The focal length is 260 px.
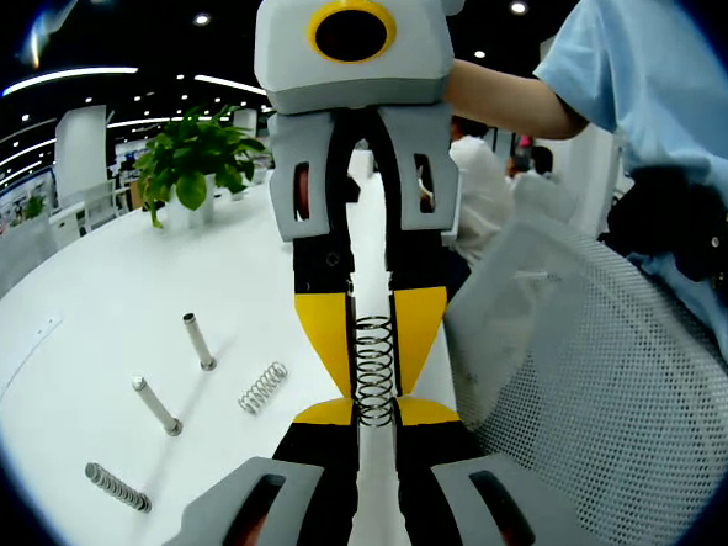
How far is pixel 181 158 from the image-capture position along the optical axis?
0.413 metres

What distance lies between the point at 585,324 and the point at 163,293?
1.629 ft

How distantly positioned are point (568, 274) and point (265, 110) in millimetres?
6568

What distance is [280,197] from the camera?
106 millimetres

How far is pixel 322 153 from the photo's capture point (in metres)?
0.104

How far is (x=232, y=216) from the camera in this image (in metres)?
0.648

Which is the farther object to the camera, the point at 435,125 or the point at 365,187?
the point at 365,187

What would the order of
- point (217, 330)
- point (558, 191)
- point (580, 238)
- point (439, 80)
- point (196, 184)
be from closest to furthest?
point (439, 80), point (580, 238), point (217, 330), point (196, 184), point (558, 191)

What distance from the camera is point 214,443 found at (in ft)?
0.466

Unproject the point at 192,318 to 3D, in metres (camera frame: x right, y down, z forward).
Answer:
(-0.143, 0.038, 0.183)

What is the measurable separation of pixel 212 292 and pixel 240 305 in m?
0.061

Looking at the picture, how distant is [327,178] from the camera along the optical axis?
0.345 ft

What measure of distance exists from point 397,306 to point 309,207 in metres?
0.053

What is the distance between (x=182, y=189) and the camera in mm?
448

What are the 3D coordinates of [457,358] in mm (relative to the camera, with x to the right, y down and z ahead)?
(98, 90, 254)

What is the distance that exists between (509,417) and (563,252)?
0.155 meters

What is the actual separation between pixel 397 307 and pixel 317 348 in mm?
36

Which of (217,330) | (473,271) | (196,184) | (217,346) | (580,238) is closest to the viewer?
(580,238)

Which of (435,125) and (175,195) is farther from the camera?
(175,195)

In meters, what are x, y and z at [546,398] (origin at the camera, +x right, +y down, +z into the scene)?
(0.146, 0.101, 0.155)

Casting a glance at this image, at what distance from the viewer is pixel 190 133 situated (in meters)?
0.416

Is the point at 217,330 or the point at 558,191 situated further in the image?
the point at 558,191

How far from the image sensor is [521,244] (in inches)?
9.31
